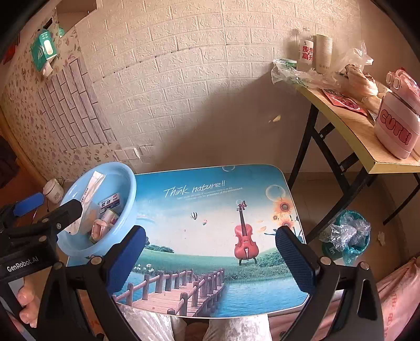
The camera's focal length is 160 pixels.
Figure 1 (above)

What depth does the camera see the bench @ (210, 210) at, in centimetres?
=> Looks like 34.7 cm.
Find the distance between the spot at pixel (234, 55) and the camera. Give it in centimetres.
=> Estimated at 49.7 cm.
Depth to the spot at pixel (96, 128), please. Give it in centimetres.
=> It's roughly 77.8 cm from the lens.
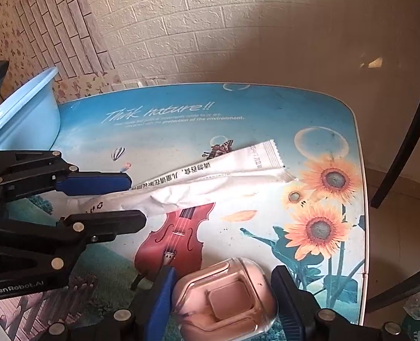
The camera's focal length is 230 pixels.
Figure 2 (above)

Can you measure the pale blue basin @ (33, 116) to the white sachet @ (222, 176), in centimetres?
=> My estimate is 24.2 cm.
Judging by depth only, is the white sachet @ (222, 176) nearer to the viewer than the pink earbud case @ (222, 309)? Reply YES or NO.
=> NO
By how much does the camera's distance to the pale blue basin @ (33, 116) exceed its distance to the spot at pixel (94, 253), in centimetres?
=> My estimate is 6.9 cm.
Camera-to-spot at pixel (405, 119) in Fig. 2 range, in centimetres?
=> That's 51.0 cm.
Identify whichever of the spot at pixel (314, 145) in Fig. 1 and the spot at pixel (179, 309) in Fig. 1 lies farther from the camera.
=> The farther one is the spot at pixel (314, 145) in Fig. 1.
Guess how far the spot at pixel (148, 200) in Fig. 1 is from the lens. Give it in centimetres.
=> 38.3 cm, roughly.
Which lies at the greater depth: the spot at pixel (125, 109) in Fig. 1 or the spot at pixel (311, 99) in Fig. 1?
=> It would be the spot at pixel (125, 109) in Fig. 1.
